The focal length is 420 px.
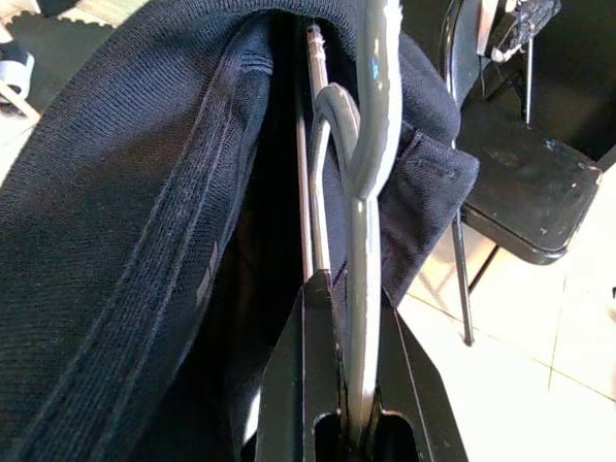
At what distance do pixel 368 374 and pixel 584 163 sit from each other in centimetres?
107.3

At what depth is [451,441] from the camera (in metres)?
0.062

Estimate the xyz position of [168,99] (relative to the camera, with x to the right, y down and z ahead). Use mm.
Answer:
(-35, -33, 101)

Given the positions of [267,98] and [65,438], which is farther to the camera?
[267,98]

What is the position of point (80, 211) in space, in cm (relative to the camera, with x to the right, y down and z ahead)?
(-4.8, -0.4, 8.7)

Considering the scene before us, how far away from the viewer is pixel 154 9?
10.2 centimetres

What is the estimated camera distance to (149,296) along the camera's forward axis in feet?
0.262

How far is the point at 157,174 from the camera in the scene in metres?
0.093

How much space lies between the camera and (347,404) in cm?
6.2

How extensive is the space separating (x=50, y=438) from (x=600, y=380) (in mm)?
1314

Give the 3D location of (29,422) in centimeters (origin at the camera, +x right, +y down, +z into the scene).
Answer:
(-4.5, 3.1, 6.7)

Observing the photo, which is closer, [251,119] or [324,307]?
[324,307]

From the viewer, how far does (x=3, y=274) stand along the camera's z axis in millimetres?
81

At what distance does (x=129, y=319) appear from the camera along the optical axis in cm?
7.7

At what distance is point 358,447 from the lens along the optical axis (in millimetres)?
61

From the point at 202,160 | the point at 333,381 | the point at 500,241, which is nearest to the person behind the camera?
the point at 333,381

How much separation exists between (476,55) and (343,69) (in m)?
0.796

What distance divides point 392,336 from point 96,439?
5.3cm

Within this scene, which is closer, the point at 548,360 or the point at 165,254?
the point at 165,254

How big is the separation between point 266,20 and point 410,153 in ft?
0.190

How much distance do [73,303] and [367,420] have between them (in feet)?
0.185

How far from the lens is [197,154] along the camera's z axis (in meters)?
0.096

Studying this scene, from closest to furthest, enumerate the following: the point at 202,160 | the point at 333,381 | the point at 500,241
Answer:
1. the point at 333,381
2. the point at 202,160
3. the point at 500,241
